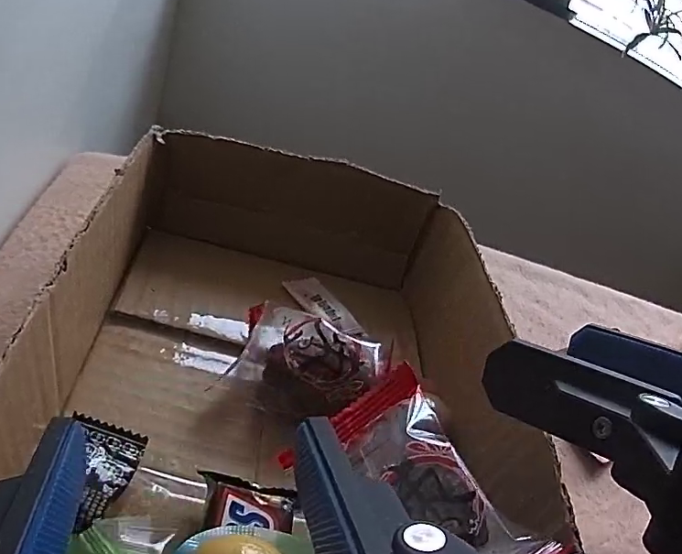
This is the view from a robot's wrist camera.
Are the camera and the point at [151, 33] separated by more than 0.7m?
No
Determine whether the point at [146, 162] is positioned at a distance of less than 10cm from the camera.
No
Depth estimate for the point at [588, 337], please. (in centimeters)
19.4cm
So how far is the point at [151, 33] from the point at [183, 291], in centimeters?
42.2cm
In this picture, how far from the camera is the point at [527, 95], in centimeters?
79.0cm
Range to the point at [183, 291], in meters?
0.263m
